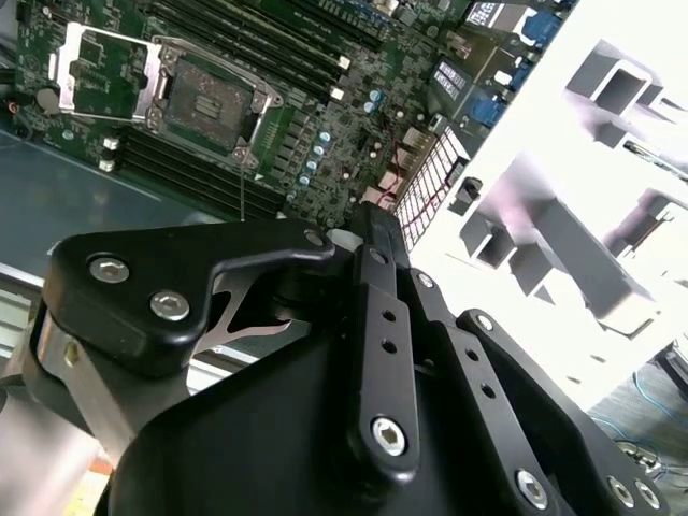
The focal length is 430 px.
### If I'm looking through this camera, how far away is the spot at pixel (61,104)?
About 28.7 centimeters.

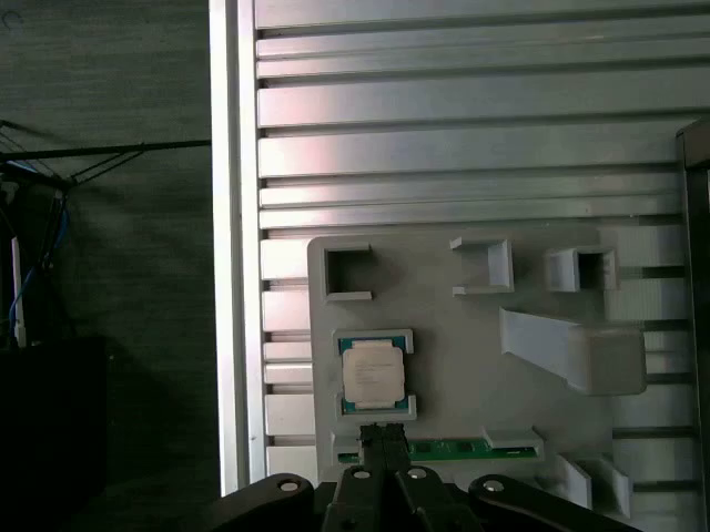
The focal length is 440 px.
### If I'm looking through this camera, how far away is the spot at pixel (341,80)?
About 34.5 centimeters.

